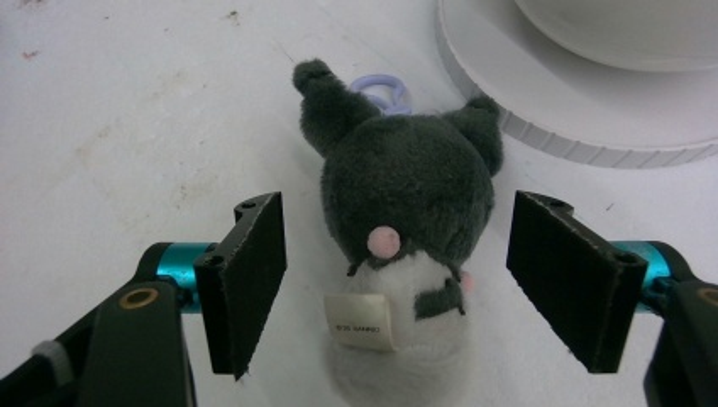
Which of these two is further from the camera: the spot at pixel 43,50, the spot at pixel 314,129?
The spot at pixel 43,50.
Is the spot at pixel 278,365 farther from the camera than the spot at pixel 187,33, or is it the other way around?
The spot at pixel 187,33.
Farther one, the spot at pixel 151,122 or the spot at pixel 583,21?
The spot at pixel 151,122.
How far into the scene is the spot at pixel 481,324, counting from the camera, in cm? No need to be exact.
15 cm.
